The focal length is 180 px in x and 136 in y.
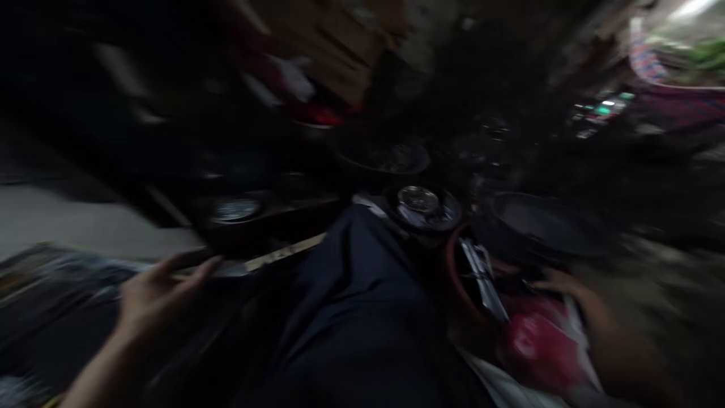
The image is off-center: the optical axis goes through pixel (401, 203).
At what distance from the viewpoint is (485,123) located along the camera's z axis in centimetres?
126.9

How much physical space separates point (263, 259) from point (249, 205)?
0.322 m

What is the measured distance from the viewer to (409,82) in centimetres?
153.0

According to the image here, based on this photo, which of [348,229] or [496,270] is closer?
[348,229]

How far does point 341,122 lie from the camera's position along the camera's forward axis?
2.689 feet

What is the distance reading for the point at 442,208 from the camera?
889 millimetres

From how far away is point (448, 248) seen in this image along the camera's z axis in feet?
2.276

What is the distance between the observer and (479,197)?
41.65 inches

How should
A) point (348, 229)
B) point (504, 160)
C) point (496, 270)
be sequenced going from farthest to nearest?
point (504, 160) → point (496, 270) → point (348, 229)

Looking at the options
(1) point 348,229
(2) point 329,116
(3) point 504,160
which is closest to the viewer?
(1) point 348,229

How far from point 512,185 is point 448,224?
610 mm

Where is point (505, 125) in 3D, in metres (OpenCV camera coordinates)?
(0.719, -0.717, 1.231)

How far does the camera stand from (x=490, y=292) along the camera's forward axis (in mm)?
578

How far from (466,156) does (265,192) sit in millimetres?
1132

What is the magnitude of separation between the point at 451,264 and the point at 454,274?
0.044 metres

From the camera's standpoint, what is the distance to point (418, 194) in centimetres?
85.8

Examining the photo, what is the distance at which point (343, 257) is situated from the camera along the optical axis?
419 mm

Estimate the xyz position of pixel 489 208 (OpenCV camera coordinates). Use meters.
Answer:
(0.336, 0.026, 0.681)

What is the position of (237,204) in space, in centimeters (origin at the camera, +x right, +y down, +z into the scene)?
(-67.4, 0.7, 72.7)

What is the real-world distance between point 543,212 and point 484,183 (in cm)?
36.1

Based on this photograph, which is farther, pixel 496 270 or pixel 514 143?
pixel 514 143

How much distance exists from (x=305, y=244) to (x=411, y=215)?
521mm
